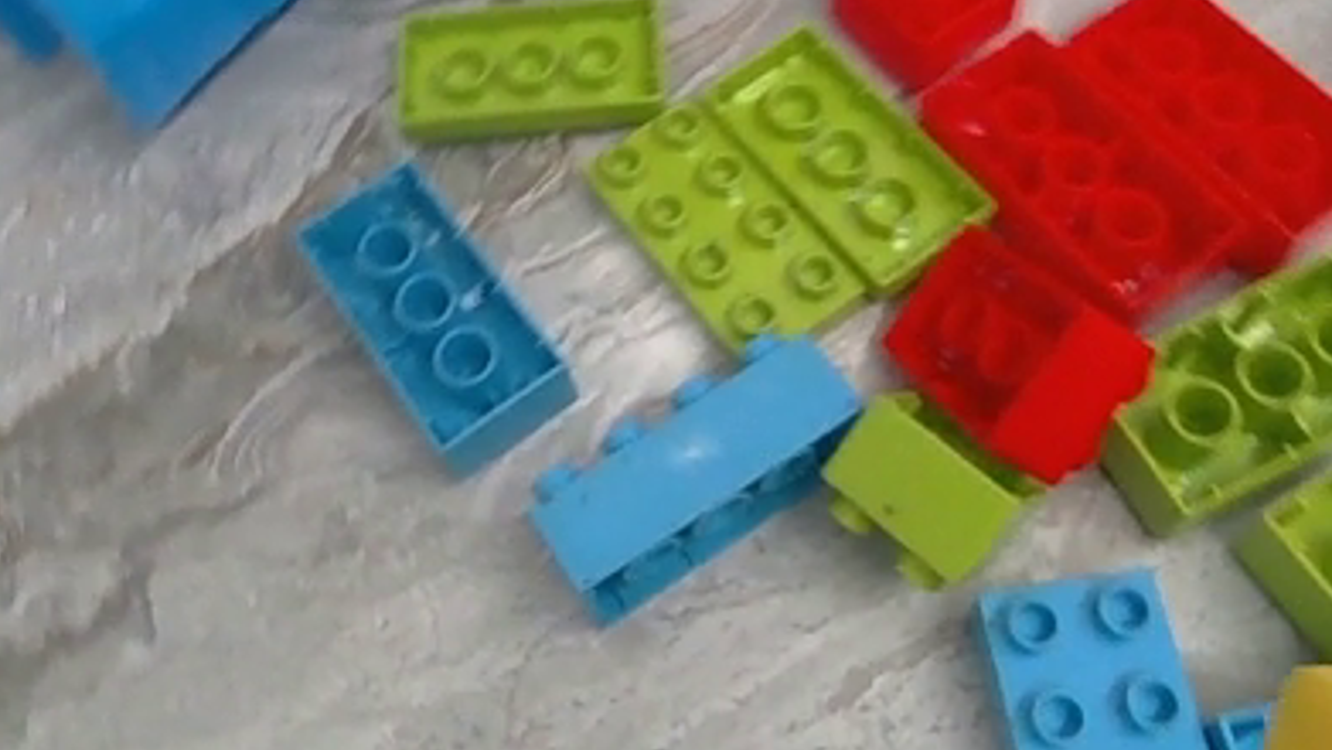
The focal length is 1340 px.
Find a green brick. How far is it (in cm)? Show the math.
Location: (1323, 349)
Endpoints: (1221, 305), (1315, 460)
Span in pixels = √((1315 − 1221)² + (460 − 305)²) = 181 px
Physical span ≈ 3.4 cm
Distance from the camera = focal length × physical span ÷ span in pixels = 1340 × 3.4 ÷ 181 = 25.2 cm
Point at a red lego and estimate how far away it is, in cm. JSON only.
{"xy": [1211, 86], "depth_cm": 28.2}
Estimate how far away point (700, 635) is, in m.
0.264
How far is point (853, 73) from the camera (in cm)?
30.3
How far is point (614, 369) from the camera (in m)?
0.293
